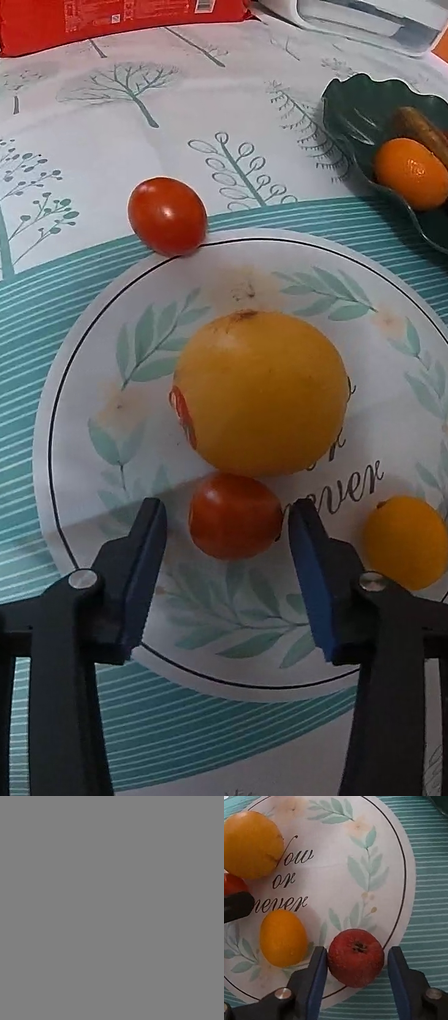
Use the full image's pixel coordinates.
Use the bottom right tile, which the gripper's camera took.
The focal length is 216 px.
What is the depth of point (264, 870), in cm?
14.4
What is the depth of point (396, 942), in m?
0.13
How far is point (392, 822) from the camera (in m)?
0.16
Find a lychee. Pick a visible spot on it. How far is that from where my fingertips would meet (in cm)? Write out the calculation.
Where the fingertips would meet: at (359, 955), depth ~ 12.9 cm
Lychee: at (356, 957), depth ~ 10.3 cm
Forward = object depth - fingertip depth = 10.3 - 12.9 = -2.6 cm
Right of the fingertips ~ -0.2 cm
Down from the fingertips ~ -0.6 cm
Total distance = sqrt(forward**2 + right**2 + down**2) = sqrt((-2.6)**2 + (-0.2)**2 + (-0.6)**2) = 2.7 cm
